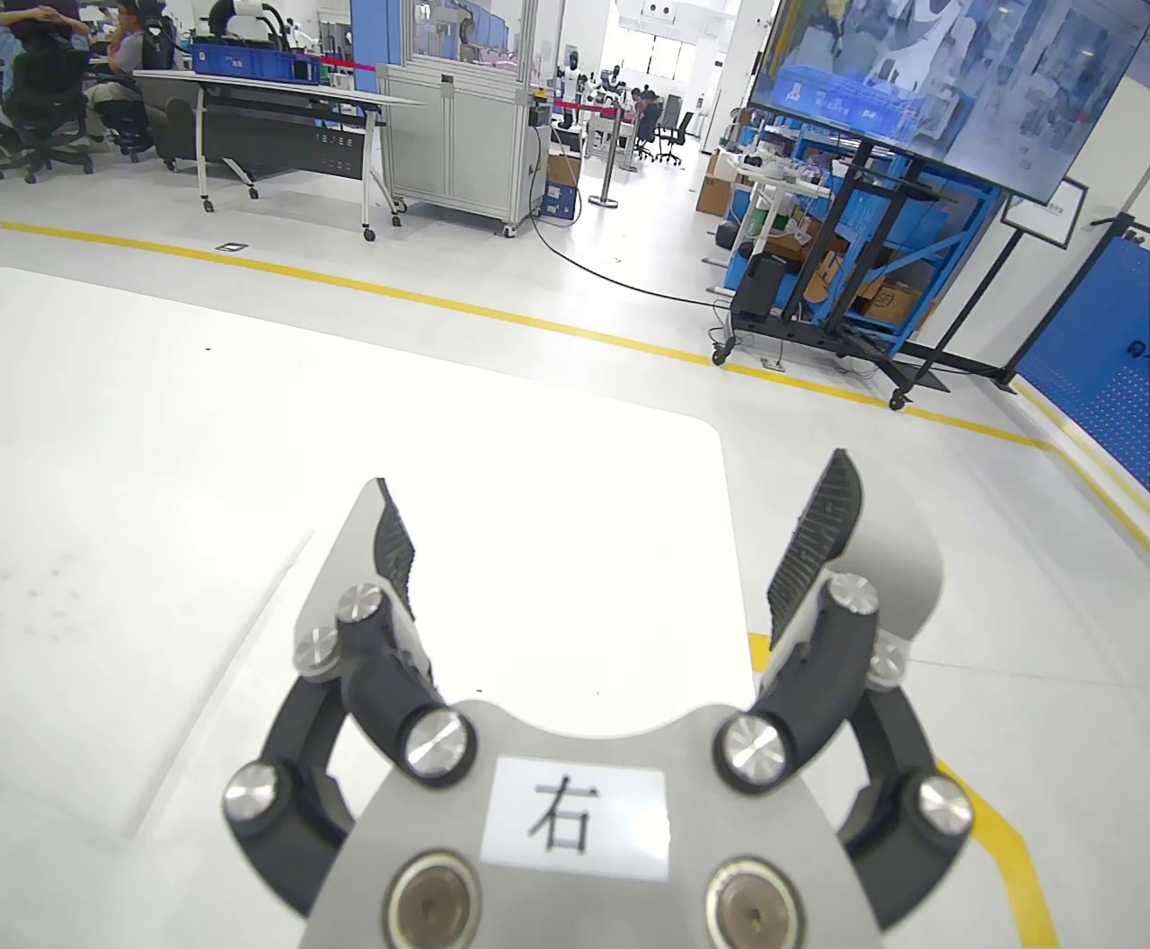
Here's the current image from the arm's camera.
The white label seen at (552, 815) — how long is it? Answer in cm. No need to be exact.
It measures roughly 2cm.

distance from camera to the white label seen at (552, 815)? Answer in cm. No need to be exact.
It's roughly 5cm from the lens.

